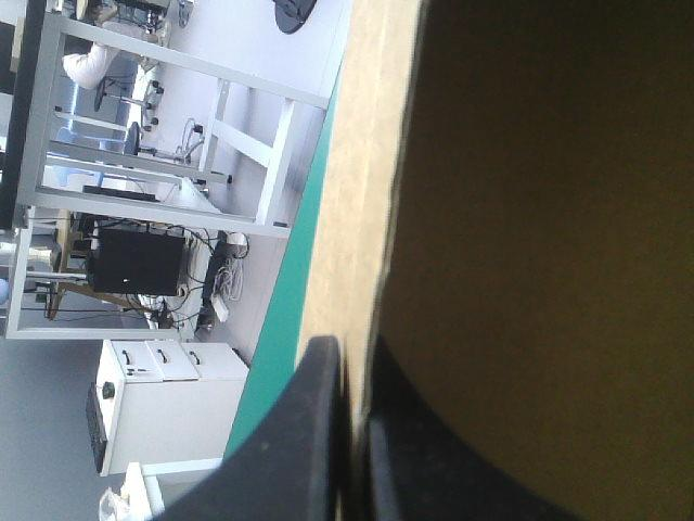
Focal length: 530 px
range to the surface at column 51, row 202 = 1.4 meters
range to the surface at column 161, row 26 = 3.5 meters
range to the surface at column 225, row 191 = 2.6 meters
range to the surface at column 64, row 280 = 2.7 meters
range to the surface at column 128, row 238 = 2.3 meters
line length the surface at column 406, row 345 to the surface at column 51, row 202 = 1.5 meters
